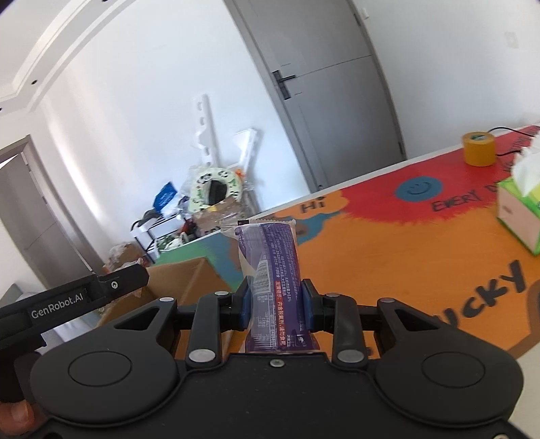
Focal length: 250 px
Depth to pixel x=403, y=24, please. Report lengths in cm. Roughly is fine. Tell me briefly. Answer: The depth of pixel x=403, y=24 is 90 centimetres.
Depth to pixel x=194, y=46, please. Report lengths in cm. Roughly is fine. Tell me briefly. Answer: The depth of pixel x=194, y=46 is 153 centimetres.
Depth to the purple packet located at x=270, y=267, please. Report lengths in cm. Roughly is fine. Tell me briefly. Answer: The depth of the purple packet located at x=270, y=267 is 13 centimetres.
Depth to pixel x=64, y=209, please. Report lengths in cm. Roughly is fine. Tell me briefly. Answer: The depth of pixel x=64, y=209 is 209 centimetres.
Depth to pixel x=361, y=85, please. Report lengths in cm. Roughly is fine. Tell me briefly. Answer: The depth of pixel x=361, y=85 is 161 centimetres.
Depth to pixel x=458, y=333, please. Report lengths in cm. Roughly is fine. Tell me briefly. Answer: The depth of pixel x=458, y=333 is 5 centimetres.
